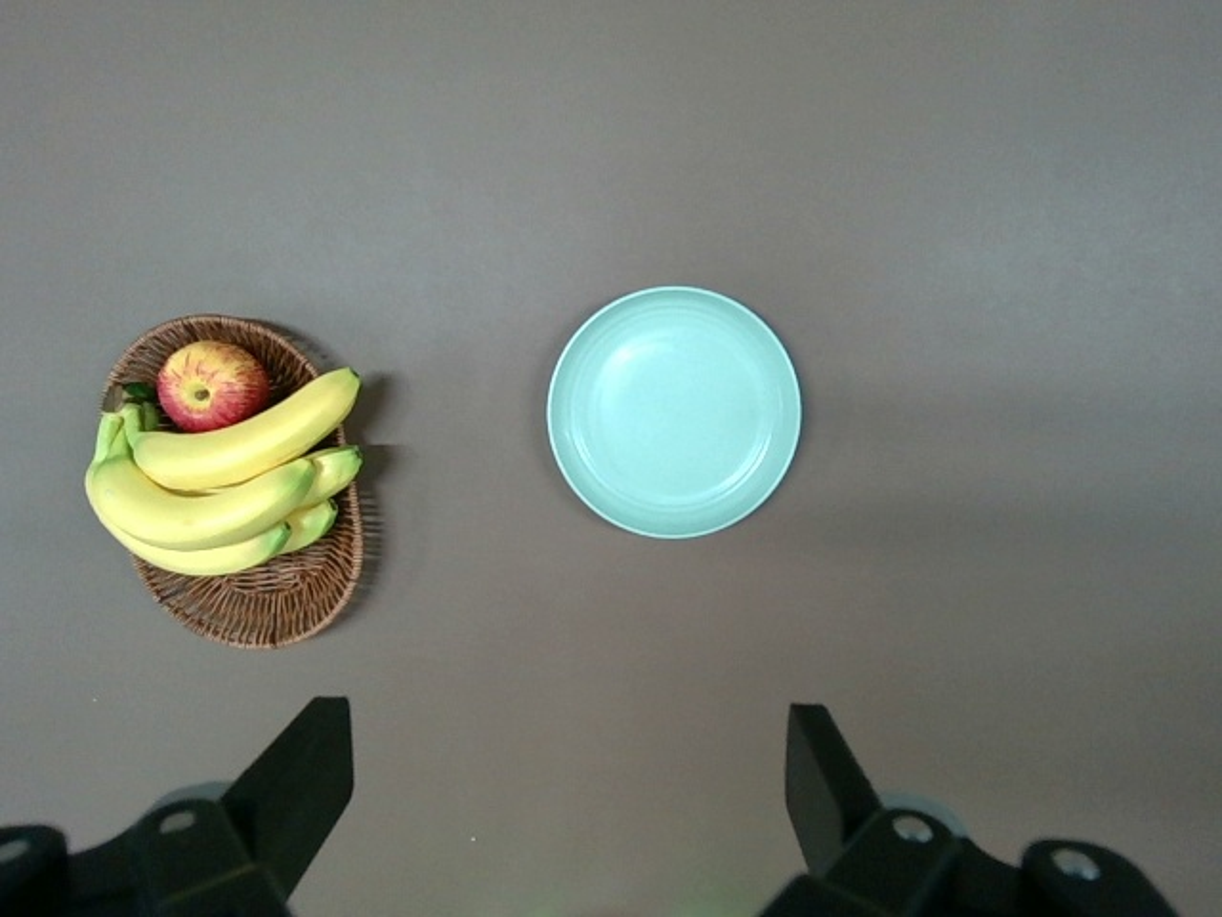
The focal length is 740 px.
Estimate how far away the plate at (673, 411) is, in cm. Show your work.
Real size ≈ 19.9 cm
Opposite edges: (547, 413), (800, 413)
Size in the image = 800 - 547 = 253 px
Depth = focal length · real size / size in the image = 740 · 19.9 / 253 = 58.2 cm
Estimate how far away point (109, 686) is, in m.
0.677
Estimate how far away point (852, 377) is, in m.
0.593
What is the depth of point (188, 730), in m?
0.681
